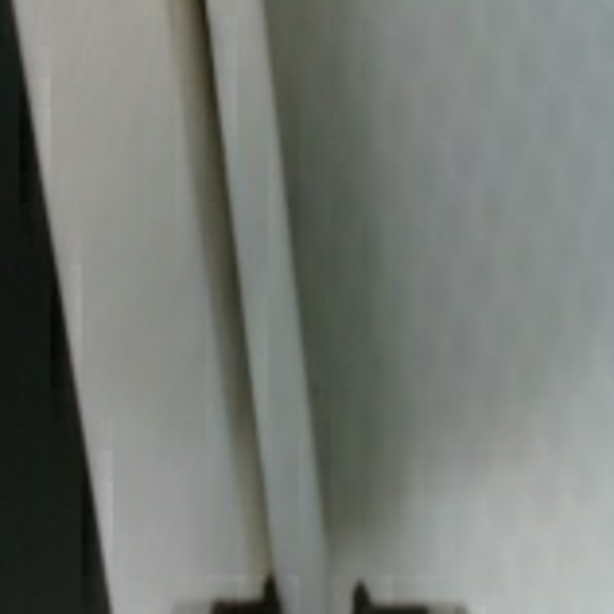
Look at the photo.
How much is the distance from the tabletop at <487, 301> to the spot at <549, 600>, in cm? ~2.8 centimeters
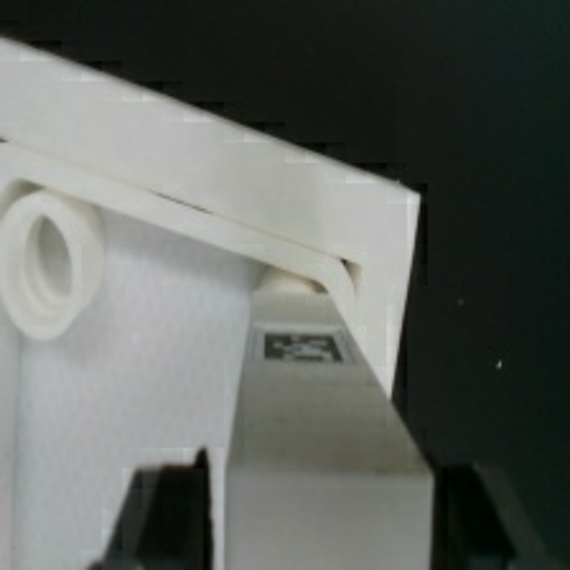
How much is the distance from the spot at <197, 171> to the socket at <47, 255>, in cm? ~7.8 centimeters
